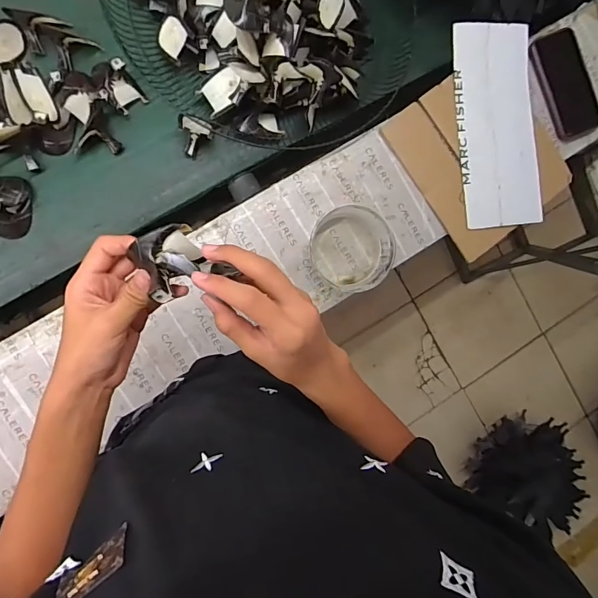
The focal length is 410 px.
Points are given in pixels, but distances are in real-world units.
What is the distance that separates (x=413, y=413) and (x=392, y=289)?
1.531ft

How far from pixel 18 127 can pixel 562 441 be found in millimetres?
1911

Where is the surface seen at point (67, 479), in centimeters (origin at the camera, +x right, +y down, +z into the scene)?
(-20.2, 15.8, 36.1)

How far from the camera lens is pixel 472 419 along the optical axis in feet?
5.13

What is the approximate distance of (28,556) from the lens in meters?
0.35

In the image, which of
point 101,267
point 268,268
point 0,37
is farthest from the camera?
point 0,37

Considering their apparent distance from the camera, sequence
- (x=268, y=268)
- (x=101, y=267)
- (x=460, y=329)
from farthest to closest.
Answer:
(x=460, y=329)
(x=101, y=267)
(x=268, y=268)

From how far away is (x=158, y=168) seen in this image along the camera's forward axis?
0.59 metres

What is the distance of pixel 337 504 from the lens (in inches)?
12.74

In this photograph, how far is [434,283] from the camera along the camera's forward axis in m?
1.48

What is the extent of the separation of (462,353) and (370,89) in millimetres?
1174

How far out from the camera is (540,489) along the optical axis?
5.120 feet

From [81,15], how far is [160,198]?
0.26 m

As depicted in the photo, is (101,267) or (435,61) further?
(435,61)

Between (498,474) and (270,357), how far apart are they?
1536mm

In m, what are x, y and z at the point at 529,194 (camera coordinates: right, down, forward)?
(0.357, -0.162, 0.641)

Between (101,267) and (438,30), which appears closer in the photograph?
(101,267)

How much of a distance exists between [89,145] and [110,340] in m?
0.36

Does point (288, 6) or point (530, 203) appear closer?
point (288, 6)

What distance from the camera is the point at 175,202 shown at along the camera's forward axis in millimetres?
587

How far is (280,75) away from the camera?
548mm

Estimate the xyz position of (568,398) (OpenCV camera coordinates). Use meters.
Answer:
(1.078, 0.396, 1.652)

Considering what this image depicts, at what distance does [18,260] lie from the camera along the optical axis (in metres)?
0.56
